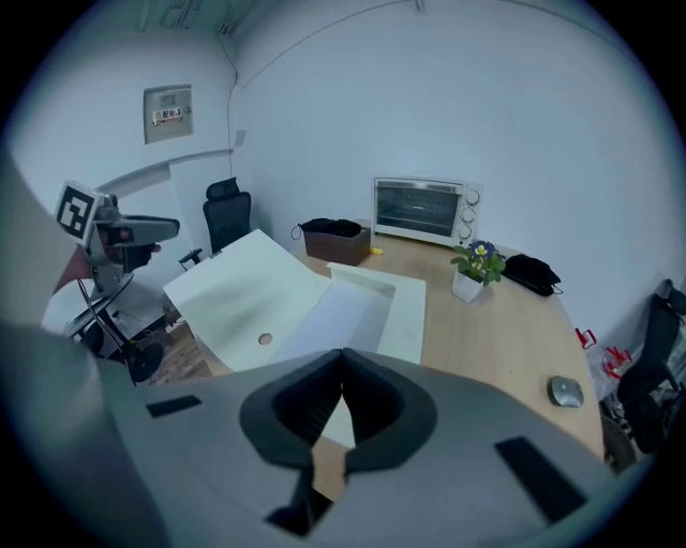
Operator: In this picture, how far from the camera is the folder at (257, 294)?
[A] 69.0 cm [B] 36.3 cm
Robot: [B] 36.3 cm
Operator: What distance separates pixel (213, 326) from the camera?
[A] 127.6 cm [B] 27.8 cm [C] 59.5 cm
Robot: [B] 27.8 cm
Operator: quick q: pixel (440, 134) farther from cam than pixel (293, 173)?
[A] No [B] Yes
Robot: [A] No
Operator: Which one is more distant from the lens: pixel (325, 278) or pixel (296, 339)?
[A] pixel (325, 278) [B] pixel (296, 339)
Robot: [A] pixel (325, 278)
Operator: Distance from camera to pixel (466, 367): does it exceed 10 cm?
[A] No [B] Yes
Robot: [B] Yes
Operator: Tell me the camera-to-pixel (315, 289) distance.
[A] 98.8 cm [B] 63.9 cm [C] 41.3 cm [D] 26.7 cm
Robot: [C] 41.3 cm
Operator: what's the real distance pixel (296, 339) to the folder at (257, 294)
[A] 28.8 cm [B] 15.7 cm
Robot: [B] 15.7 cm
